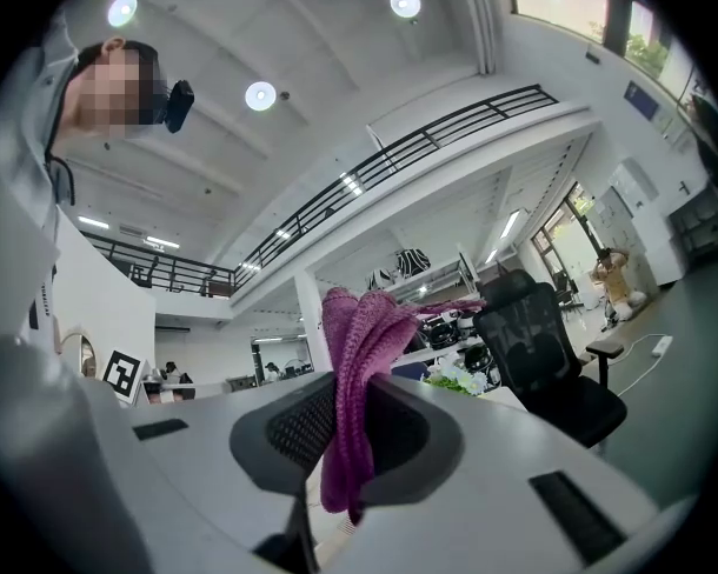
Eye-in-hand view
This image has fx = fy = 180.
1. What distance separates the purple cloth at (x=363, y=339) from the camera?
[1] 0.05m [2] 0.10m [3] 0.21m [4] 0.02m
2
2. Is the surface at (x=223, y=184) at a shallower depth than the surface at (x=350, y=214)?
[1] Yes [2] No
2
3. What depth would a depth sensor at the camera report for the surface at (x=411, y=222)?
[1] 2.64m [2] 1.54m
1
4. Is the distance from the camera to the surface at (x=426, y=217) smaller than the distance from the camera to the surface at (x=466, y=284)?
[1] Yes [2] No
2
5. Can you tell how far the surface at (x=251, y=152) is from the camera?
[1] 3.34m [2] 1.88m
1
